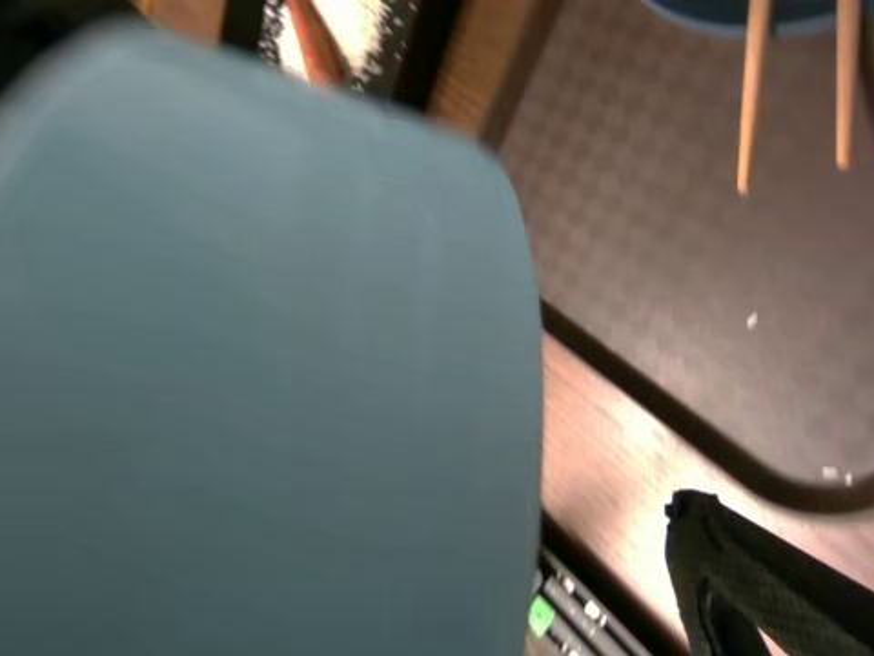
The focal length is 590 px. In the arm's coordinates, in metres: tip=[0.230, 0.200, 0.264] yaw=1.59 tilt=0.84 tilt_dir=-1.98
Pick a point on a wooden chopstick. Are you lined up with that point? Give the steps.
Wooden chopstick: at (758, 33)
Where the gripper would land if lowered straight down: (807, 353)
Gap right in the picture ~ -0.013 m
Gap up in the picture ~ 0.135 m
Picture right, in the arm's axes = (cos(yaw), sin(yaw)) = (cos(1.59), sin(1.59)) = (-0.019, 1.000)
Picture up, in the arm's axes = (-sin(yaw), cos(yaw)) = (-1.000, -0.019)
Move = gap right * picture right + gap up * picture up = -0.013 * (-0.019, 1.000) + 0.135 * (-1.000, -0.019) = (-0.135, -0.016) m
Goal = tip + move = (0.230, 0.200) + (-0.135, -0.016) = (0.095, 0.184) m
Length of the move = sqrt((-0.135)**2 + (-0.016)**2) = 0.136 m
Lined up (within 0.02 m)? 0.136 >= 0.02, so no
